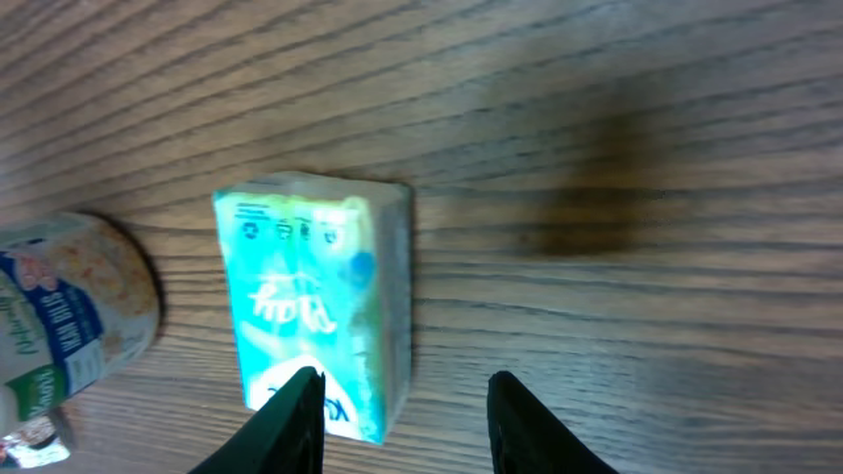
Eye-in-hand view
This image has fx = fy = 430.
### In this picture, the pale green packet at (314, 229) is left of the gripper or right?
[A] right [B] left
B

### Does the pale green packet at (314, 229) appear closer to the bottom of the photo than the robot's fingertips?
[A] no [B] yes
A

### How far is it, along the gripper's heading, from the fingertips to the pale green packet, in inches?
1.1in.

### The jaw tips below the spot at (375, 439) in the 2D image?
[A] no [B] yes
A

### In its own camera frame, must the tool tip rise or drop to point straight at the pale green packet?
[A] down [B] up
B

